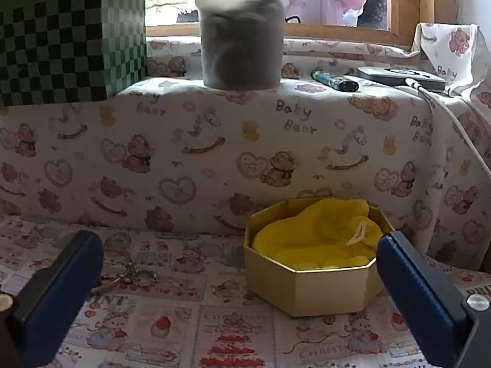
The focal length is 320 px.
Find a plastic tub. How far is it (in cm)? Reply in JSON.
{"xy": [241, 8], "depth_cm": 26.5}
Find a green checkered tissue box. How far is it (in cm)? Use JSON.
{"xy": [57, 30], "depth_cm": 23.1}
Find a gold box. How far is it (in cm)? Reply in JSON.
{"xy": [311, 291], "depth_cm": 19.3}
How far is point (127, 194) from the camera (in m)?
0.304
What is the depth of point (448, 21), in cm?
34.8
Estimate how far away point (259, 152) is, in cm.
28.9
